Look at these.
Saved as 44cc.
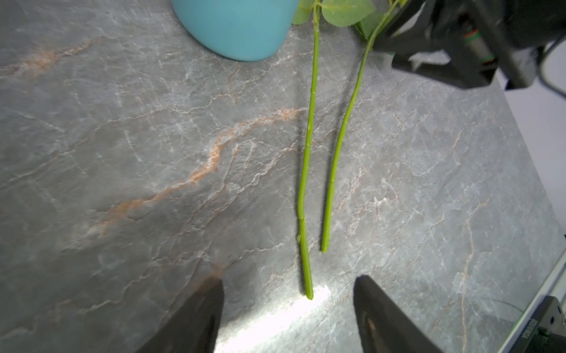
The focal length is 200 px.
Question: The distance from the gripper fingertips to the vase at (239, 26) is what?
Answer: 16.1 cm.

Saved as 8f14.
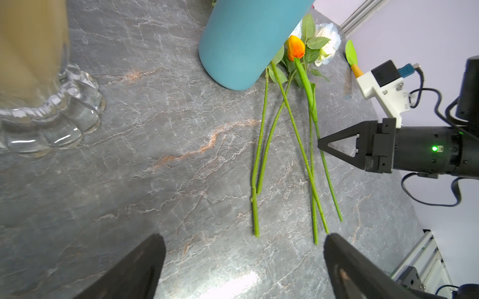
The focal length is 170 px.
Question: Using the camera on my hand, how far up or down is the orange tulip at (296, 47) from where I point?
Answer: 10.1 cm up.

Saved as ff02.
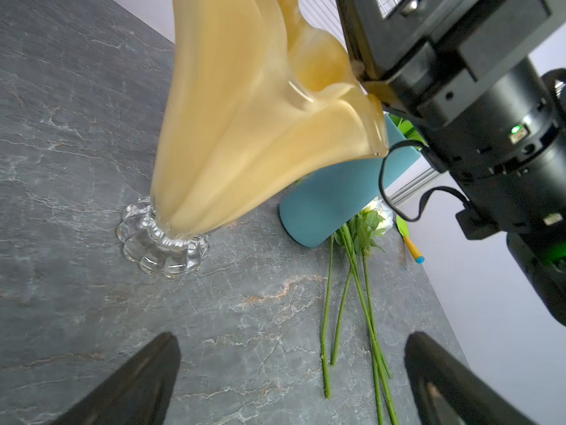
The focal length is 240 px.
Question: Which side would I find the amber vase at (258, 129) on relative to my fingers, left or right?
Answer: Left.

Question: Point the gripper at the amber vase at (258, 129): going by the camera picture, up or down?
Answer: Up.

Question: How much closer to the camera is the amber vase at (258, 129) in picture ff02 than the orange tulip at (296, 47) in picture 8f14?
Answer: 19.9 cm.

